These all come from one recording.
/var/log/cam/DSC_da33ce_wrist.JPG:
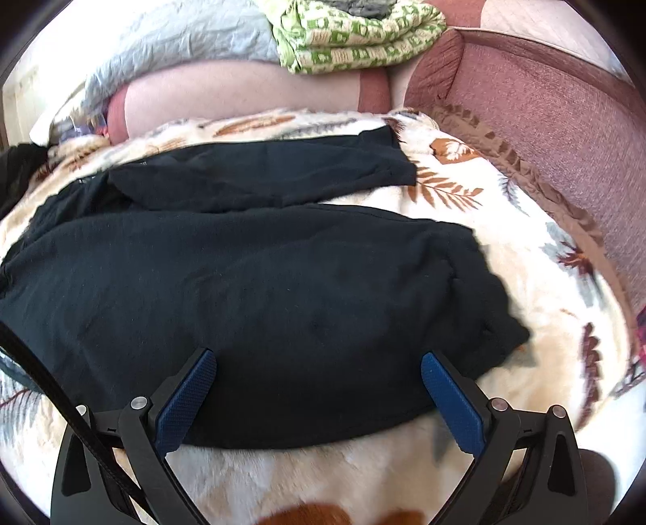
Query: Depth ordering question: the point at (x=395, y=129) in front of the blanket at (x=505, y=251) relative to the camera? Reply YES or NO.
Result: NO
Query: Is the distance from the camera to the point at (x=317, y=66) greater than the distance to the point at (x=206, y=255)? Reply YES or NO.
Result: YES
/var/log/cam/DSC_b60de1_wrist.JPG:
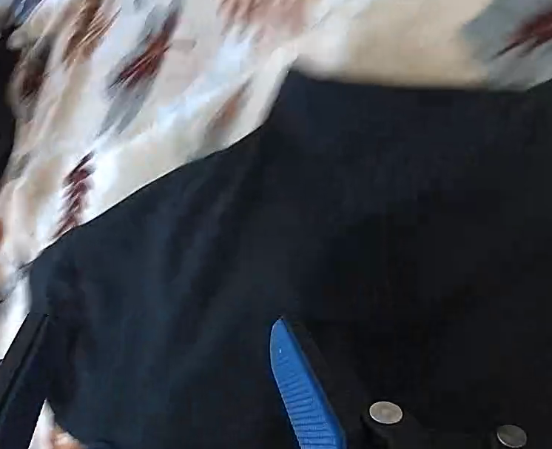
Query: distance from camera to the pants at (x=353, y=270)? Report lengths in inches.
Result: 7.3 inches
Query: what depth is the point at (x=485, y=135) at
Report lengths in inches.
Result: 6.3 inches
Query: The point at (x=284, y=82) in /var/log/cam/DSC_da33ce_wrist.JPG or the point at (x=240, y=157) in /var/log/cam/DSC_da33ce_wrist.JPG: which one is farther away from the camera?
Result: the point at (x=284, y=82) in /var/log/cam/DSC_da33ce_wrist.JPG
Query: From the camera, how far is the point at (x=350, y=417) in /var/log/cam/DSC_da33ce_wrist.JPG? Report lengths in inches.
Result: 3.8 inches
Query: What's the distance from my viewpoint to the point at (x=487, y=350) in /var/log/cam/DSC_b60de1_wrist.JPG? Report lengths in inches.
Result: 5.7 inches
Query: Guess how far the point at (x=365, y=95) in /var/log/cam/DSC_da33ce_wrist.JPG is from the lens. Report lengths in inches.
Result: 20.0 inches
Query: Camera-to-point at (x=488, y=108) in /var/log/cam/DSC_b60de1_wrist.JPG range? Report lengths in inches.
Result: 6.2 inches
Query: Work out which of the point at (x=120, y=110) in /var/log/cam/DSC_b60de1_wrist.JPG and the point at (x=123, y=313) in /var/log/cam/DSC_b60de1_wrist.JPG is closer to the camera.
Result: the point at (x=123, y=313) in /var/log/cam/DSC_b60de1_wrist.JPG
